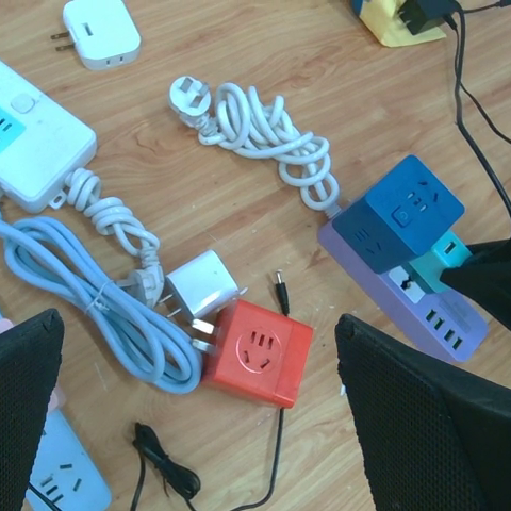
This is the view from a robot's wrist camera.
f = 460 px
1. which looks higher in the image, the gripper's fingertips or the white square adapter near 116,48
the white square adapter near 116,48
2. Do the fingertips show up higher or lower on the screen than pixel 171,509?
higher
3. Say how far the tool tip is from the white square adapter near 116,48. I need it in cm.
roughly 33.4 centimetres
